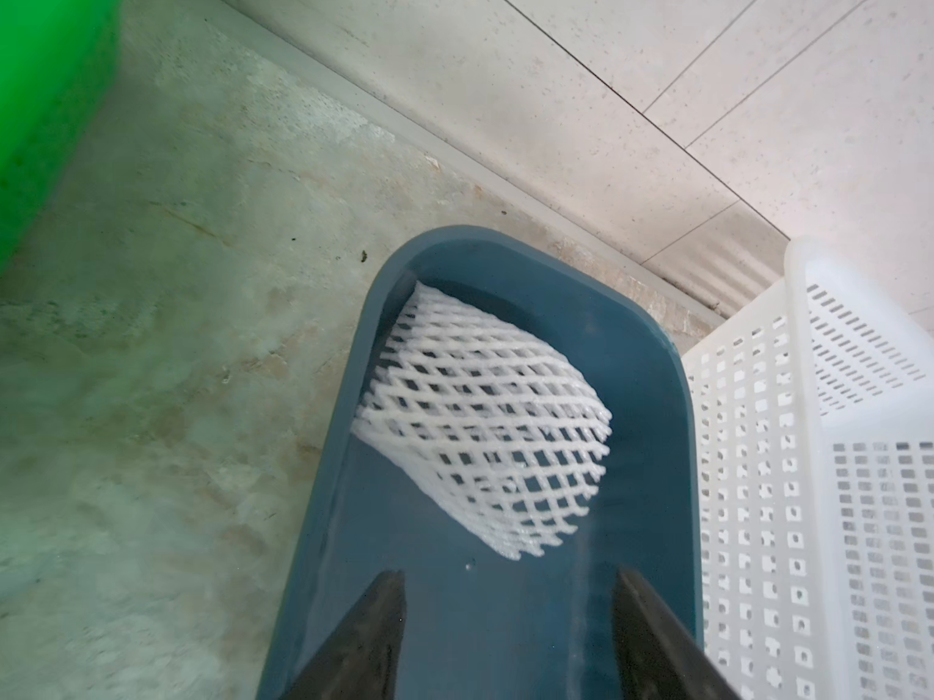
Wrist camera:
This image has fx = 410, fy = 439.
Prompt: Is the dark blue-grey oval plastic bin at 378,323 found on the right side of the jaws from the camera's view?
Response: no

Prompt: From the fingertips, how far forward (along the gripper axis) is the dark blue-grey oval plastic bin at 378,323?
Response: That'd be 6cm.

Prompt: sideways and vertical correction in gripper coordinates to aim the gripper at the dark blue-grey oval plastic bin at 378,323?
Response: It's 4cm left and 3cm up in the gripper's frame.

